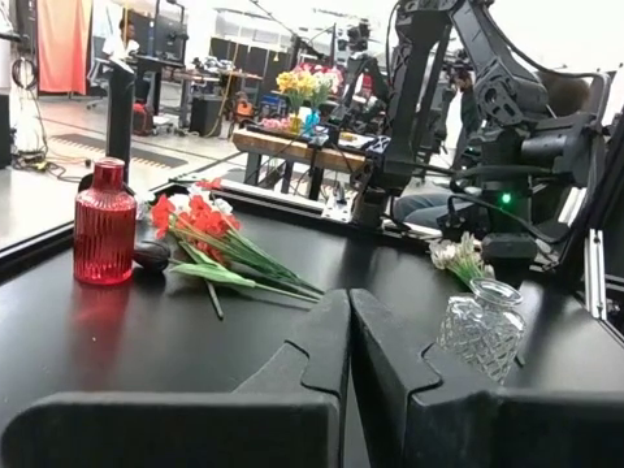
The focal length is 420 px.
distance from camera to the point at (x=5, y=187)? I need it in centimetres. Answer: 299.0 cm
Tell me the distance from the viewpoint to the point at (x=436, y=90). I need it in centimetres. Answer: 68.1 cm
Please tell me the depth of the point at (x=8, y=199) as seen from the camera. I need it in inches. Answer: 110.3 in
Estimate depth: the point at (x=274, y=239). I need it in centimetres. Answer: 66.1 cm
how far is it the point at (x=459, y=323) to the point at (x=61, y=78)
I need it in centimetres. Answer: 569.8 cm
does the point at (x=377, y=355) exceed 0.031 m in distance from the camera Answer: yes
